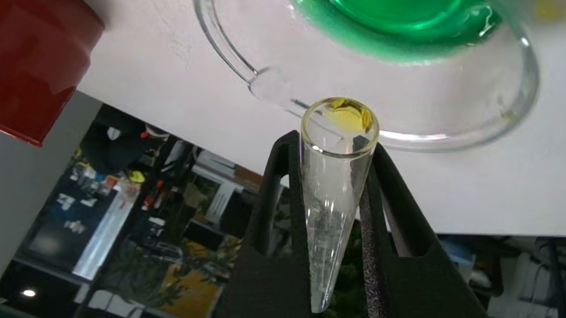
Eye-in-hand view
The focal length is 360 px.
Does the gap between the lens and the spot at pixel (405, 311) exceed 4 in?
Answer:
No
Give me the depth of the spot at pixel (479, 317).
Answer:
Around 2.6 in
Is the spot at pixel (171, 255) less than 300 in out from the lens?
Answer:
Yes
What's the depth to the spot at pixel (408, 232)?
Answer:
Around 3.5 in
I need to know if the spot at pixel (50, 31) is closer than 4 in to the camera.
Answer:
No
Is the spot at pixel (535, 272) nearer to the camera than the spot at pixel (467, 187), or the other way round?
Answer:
The spot at pixel (467, 187)
